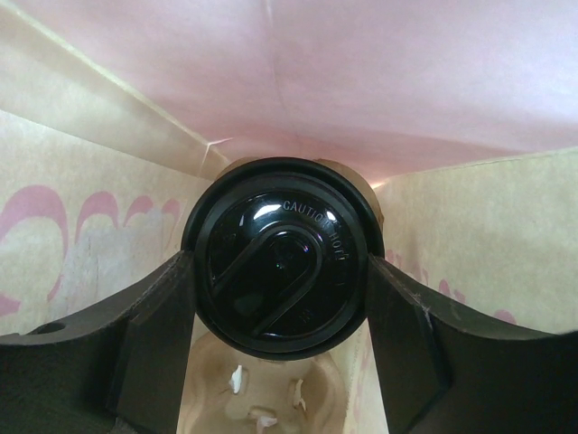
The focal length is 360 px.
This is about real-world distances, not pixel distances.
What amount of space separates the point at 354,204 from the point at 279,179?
0.031 metres

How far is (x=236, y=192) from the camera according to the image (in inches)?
5.51

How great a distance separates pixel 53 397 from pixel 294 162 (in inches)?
4.47

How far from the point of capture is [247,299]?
14.2 centimetres

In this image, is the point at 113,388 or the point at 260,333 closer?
the point at 113,388

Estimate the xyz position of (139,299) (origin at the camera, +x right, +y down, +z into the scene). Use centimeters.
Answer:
(-3.6, 1.9, 8.5)

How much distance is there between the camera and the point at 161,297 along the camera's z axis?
0.293 ft

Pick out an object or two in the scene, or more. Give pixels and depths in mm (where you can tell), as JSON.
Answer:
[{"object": "round black plastic lid", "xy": [278, 258], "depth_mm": 142}, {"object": "brown paper bag", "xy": [470, 245]}]

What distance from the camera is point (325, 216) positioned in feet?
0.461

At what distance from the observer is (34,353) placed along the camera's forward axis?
1.44 inches

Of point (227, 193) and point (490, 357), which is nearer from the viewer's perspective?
point (490, 357)

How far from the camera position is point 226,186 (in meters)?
0.144

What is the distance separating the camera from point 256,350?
0.141 m

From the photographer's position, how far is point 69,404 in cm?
4.2

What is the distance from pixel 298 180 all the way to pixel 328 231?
0.076ft

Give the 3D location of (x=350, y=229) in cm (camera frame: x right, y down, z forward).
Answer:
(2.4, 0.4, 13.9)

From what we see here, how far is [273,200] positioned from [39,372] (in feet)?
0.357
